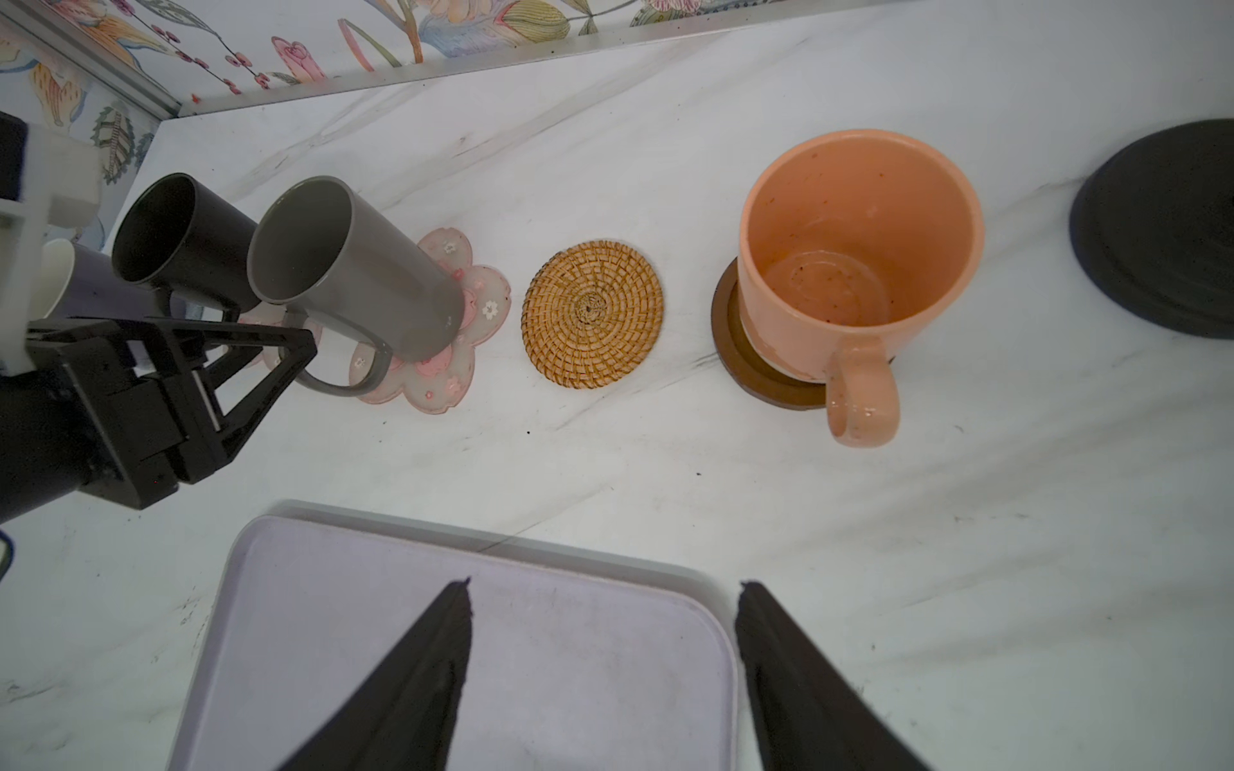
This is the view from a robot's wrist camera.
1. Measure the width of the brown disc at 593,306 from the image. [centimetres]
10.5 cm
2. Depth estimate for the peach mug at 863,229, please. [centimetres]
23.0 cm
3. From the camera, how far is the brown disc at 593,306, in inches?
12.3 in
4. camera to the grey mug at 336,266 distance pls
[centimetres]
23.7 cm
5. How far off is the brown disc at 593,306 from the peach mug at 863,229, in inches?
6.7 in
